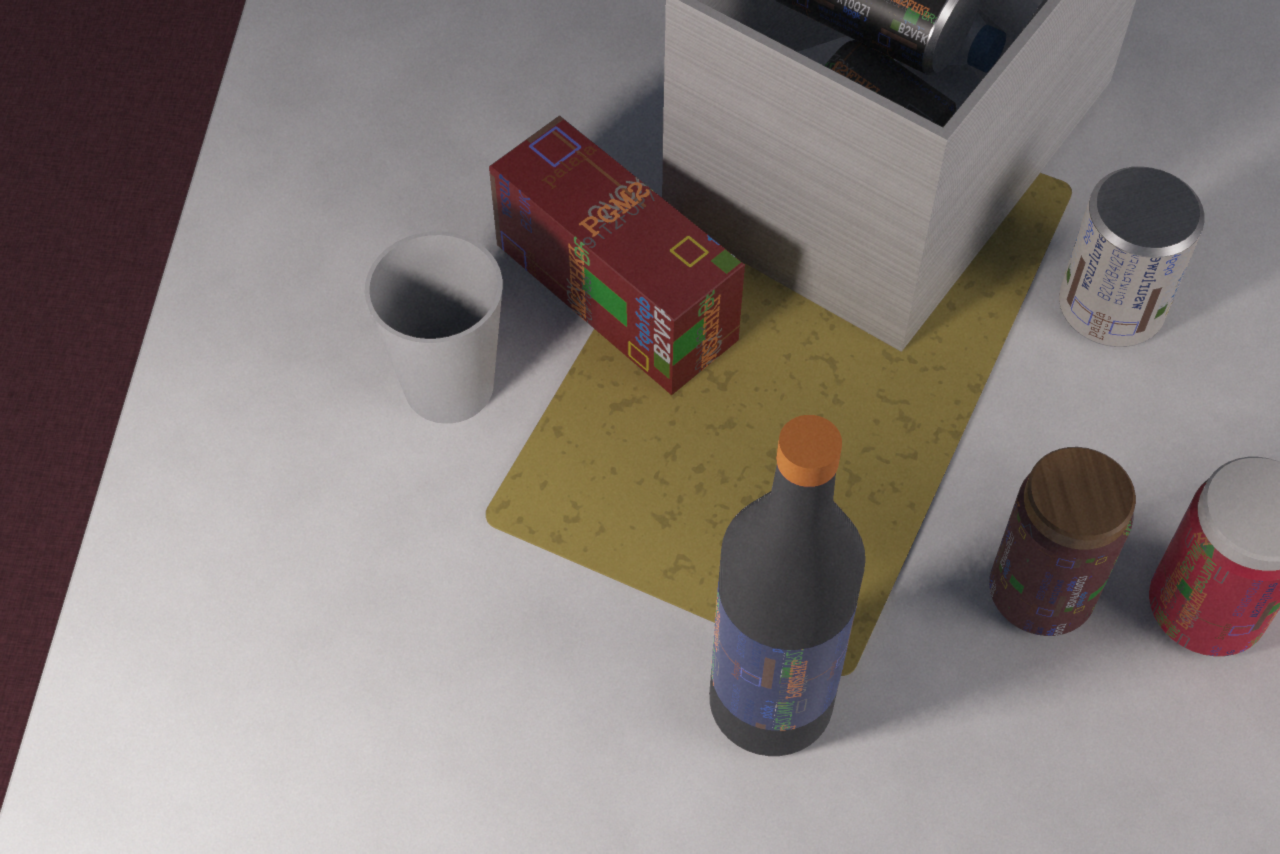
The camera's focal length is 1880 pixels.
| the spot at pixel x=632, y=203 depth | 4.1 feet. |
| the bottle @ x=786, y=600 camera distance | 3.2 feet. |
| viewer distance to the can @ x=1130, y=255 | 3.9 feet. |
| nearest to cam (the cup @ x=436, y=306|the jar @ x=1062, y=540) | The jar. |
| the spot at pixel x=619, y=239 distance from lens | 4.0 feet. |
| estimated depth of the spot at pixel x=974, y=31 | 4.2 feet. |
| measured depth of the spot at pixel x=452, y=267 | 4.0 feet. |
